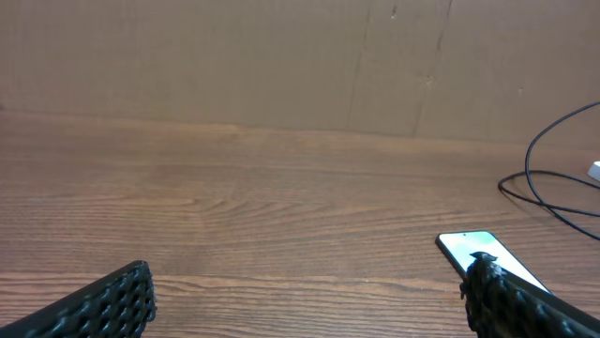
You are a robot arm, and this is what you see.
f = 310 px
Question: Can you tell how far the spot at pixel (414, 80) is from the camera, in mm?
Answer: 590 millimetres

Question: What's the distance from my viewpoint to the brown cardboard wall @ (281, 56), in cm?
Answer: 55.5 centimetres

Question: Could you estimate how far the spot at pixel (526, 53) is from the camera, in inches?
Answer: 22.8 inches

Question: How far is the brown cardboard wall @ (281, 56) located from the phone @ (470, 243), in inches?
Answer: 16.7 inches

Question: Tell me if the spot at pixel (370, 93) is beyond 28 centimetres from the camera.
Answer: yep

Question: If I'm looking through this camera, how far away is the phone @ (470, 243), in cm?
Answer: 35.5 centimetres

